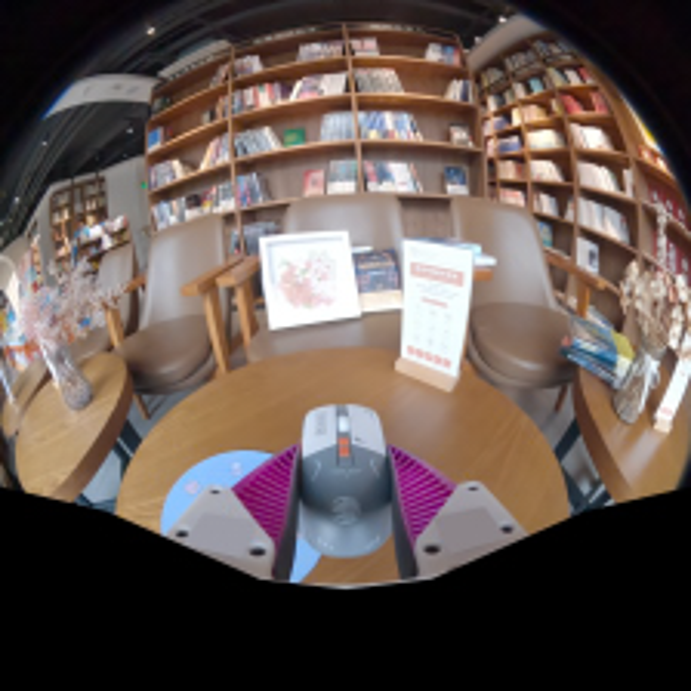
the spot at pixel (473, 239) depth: 88 centimetres
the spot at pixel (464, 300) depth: 33 centimetres
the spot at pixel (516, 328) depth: 74 centimetres
